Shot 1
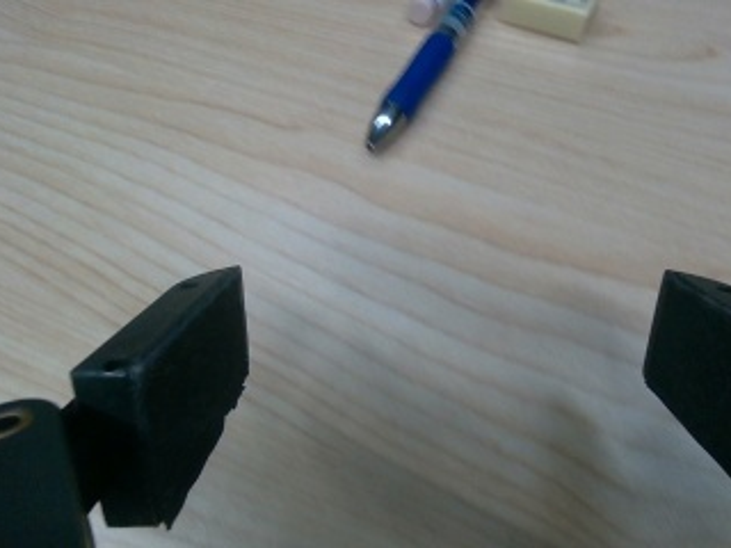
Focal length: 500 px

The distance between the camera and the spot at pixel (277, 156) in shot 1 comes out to 16.3 centimeters.
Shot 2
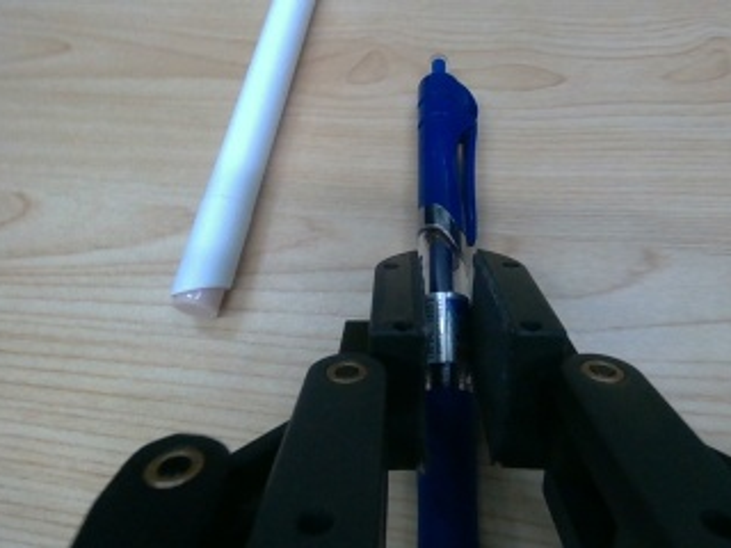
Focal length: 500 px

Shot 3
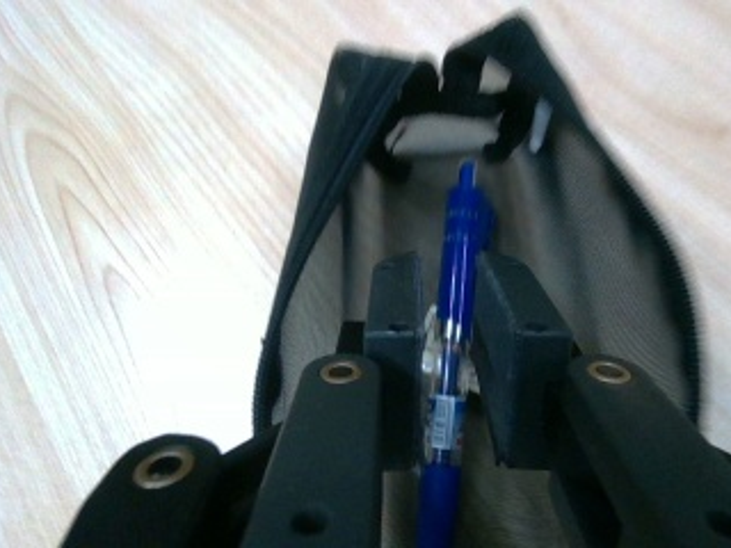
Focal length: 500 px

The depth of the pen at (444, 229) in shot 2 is 9.8 centimeters.
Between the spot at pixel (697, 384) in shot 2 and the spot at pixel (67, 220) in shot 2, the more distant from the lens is the spot at pixel (67, 220) in shot 2.
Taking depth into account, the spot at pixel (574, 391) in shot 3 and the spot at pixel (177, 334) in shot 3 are 16.1 centimeters apart.
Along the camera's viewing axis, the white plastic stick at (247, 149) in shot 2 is 13.2 centimeters out.
